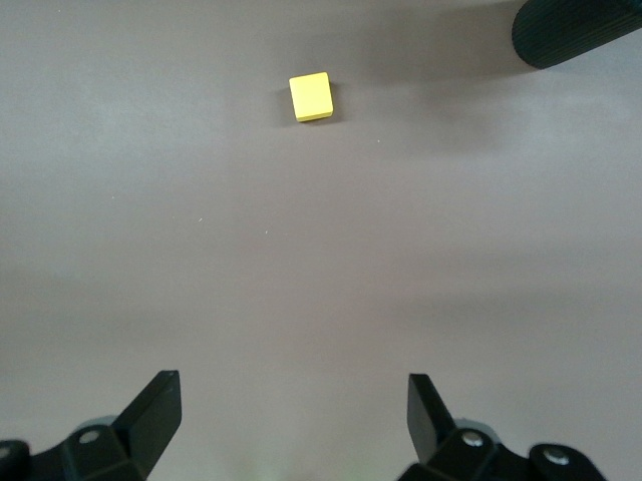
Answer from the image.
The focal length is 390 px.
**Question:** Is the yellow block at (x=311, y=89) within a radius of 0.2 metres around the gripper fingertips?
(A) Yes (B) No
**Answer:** (B) No

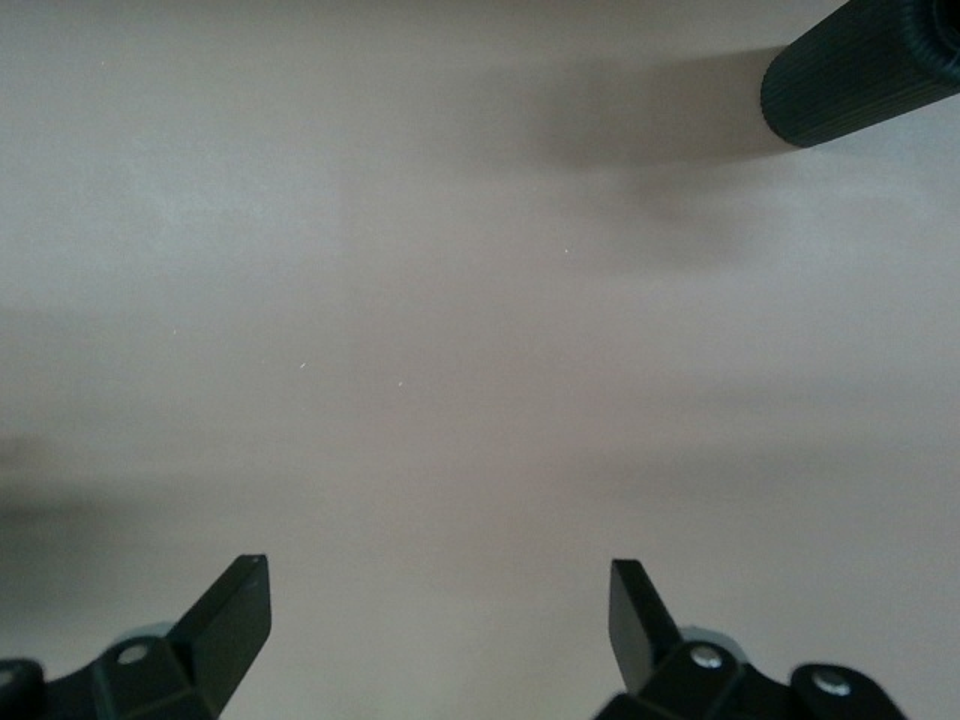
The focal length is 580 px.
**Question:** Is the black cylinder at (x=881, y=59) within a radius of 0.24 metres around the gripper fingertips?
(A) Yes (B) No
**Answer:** (B) No

